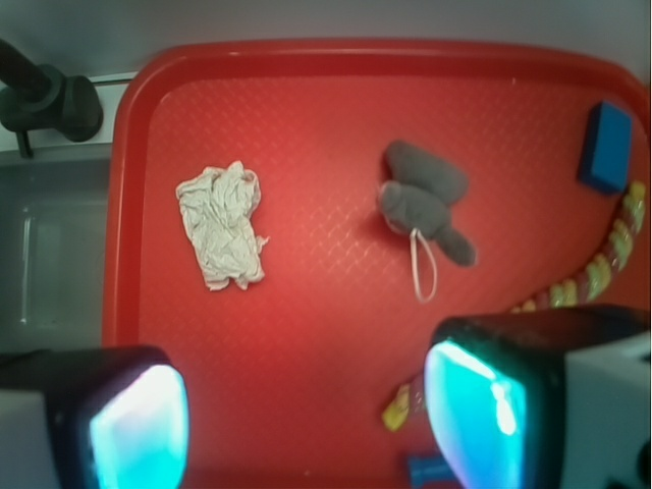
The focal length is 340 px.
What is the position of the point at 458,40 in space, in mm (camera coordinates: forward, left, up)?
(213, -99, 139)

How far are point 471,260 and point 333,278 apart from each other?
0.268ft

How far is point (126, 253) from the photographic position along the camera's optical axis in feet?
0.681

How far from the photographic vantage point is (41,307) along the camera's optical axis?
264mm

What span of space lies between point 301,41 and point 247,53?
3.6cm

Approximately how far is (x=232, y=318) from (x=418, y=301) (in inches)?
4.63

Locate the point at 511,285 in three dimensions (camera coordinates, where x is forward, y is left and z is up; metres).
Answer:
(0.211, -0.130, -0.023)

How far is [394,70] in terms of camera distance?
8.74 inches

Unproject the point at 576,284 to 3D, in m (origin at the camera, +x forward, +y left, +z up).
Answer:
(0.201, -0.168, -0.022)

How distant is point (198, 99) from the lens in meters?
0.225

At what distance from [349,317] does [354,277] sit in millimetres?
25

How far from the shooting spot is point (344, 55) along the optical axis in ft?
0.700

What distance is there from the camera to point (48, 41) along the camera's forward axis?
0.632 ft

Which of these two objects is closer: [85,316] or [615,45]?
[615,45]

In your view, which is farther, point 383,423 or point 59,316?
point 59,316

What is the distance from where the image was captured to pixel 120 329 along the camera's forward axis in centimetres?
20.2

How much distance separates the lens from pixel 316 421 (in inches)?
8.10

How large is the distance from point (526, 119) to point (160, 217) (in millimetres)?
256

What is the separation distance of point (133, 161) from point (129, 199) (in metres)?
0.025

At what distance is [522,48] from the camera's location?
0.696 feet
